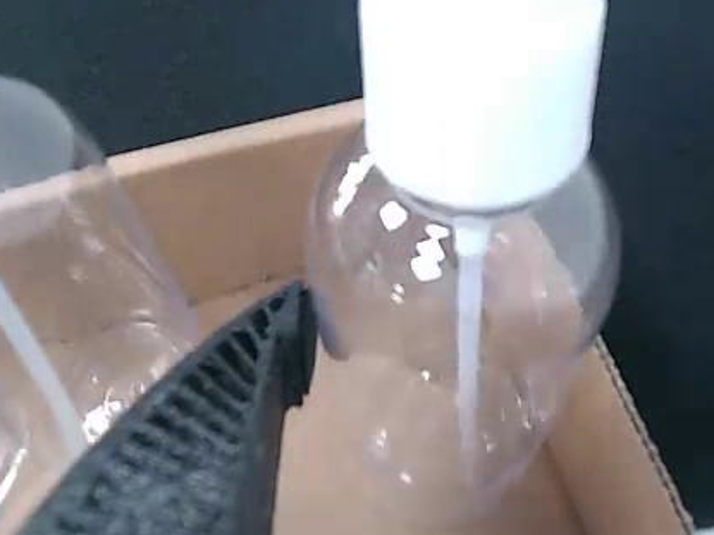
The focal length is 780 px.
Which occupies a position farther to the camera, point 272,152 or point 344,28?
point 344,28

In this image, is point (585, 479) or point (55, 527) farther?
point (585, 479)

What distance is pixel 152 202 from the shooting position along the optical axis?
17.0cm

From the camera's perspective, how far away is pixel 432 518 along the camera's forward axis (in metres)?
0.160

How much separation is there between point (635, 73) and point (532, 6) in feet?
0.523

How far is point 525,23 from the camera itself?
0.261ft

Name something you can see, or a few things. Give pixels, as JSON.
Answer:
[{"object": "clear bottle", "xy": [461, 320]}]

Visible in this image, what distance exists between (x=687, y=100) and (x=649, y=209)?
0.040 meters

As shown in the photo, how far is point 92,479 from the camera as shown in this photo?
0.093 metres

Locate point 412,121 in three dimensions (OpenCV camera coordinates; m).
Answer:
(0.006, -0.017, 0.091)

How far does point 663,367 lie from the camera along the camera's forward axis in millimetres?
180

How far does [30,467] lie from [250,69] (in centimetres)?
12.2

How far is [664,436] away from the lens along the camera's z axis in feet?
0.565

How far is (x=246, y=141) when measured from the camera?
6.23 inches

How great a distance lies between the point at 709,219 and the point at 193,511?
0.158 m

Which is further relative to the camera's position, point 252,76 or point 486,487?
point 252,76

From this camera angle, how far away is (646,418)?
175 mm

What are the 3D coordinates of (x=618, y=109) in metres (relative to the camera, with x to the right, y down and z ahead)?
(0.074, -0.045, 0.216)
